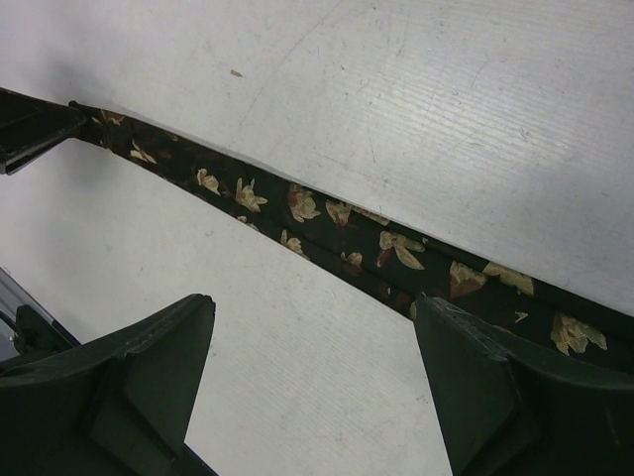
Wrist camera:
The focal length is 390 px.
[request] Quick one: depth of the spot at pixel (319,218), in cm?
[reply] 26.6 cm.
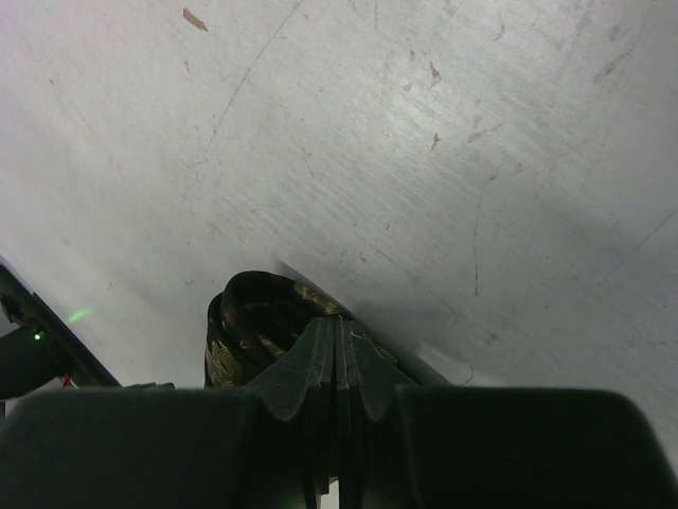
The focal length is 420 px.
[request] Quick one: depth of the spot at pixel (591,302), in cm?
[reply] 10.9 cm.
